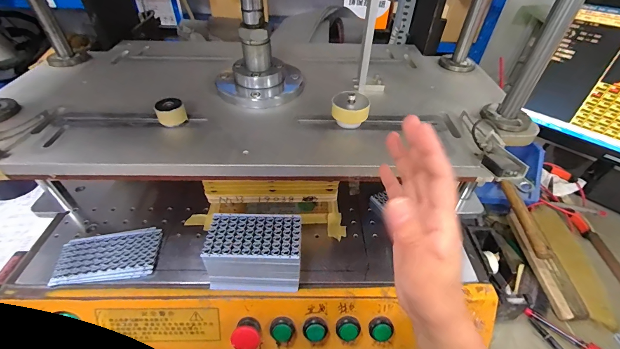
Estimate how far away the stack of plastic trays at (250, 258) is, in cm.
38.6
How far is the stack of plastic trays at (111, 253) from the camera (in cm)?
41.2
